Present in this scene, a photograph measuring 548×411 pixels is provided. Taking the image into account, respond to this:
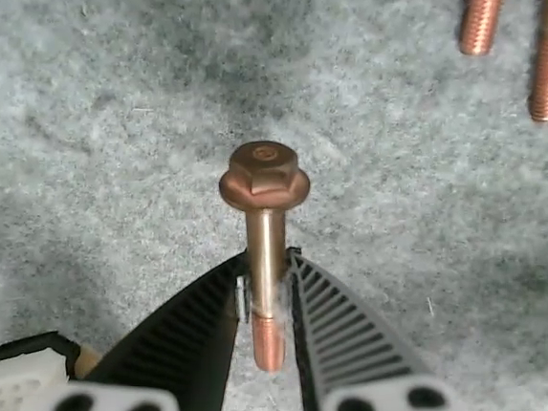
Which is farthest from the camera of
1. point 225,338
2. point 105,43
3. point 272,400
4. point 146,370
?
point 272,400

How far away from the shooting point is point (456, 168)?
15.5 centimetres

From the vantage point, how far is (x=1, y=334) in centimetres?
20.6

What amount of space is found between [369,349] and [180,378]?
3.9cm

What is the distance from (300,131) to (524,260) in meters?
0.102

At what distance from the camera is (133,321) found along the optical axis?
0.646 feet

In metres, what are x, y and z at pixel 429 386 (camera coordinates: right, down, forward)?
(0.028, 0.032, 0.077)

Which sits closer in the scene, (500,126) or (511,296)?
(500,126)

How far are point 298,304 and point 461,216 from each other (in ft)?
0.287

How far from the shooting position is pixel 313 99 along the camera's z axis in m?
0.147

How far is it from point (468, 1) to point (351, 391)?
0.118 metres

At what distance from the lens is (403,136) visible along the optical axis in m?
0.151

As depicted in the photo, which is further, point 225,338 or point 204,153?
point 204,153

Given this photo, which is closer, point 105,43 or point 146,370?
point 146,370

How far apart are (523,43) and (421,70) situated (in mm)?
31

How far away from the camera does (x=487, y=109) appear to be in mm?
146

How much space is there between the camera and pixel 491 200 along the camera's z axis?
0.160m

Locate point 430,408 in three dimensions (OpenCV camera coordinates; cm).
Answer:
(2.6, 3.4, 7.3)

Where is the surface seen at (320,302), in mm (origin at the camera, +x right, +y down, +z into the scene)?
(12, 24, 106)

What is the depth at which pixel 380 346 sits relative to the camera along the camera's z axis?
3.54 inches

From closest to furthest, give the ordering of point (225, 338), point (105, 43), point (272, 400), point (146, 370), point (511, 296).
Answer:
1. point (146, 370)
2. point (225, 338)
3. point (105, 43)
4. point (511, 296)
5. point (272, 400)

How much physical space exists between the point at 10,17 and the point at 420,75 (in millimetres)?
135

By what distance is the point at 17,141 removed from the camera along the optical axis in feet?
0.522
